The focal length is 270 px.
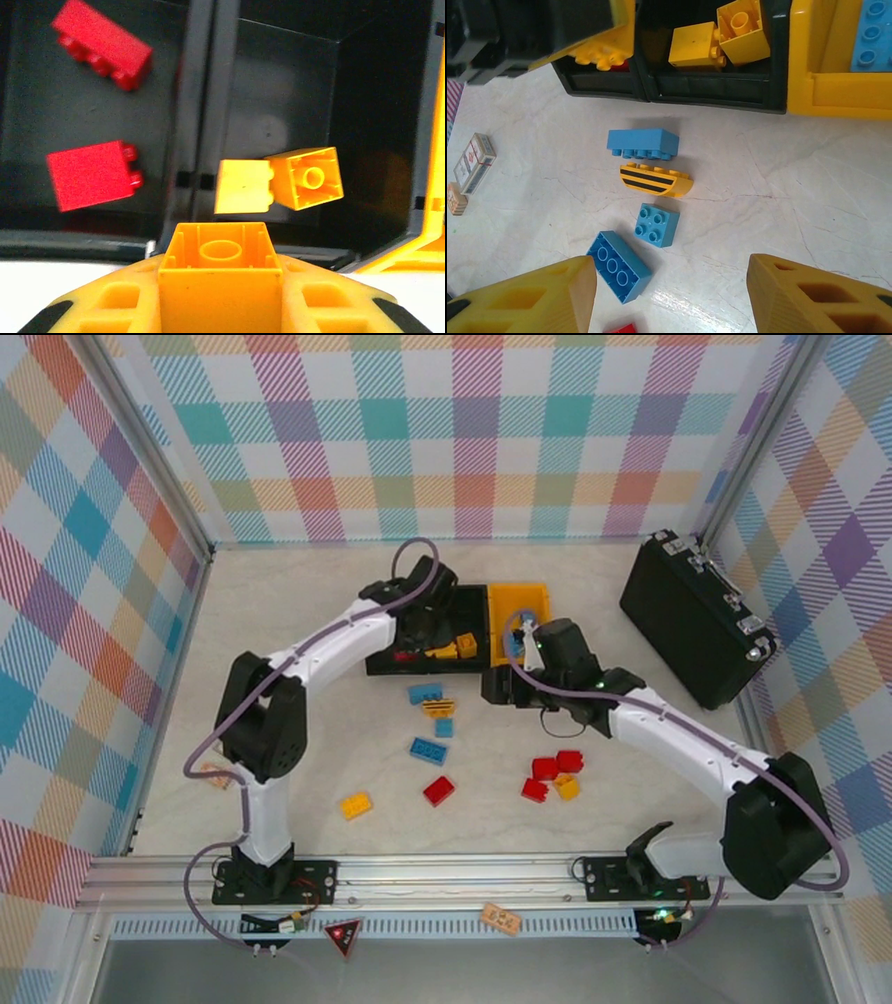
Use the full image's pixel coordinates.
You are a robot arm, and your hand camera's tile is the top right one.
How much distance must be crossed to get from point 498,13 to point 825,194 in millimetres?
216

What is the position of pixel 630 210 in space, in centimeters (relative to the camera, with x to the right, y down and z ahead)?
(-3.7, 4.5, 28.2)

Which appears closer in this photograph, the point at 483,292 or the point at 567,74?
the point at 483,292

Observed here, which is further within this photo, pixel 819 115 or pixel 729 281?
pixel 729 281

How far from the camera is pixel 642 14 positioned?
8.37 inches

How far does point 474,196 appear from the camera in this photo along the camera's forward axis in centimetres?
45.9

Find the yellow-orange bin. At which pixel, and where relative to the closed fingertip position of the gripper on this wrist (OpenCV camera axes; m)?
[808,69], offset (0.086, -0.095, 0.073)

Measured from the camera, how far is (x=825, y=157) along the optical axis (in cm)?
19.7

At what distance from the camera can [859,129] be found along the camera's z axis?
0.19 meters

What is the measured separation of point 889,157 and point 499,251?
1.523 ft

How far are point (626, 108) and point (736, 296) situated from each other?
21.6 centimetres

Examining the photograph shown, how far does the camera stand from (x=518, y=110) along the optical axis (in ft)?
1.40

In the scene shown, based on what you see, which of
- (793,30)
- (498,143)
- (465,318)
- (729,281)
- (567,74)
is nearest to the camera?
(465,318)

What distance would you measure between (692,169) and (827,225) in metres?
0.12

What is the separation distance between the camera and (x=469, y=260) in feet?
1.43

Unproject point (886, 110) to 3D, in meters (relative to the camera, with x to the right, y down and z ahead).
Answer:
(0.126, -0.033, 0.155)

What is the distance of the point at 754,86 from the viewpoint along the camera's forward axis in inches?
7.43

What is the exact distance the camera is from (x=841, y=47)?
7.81 inches
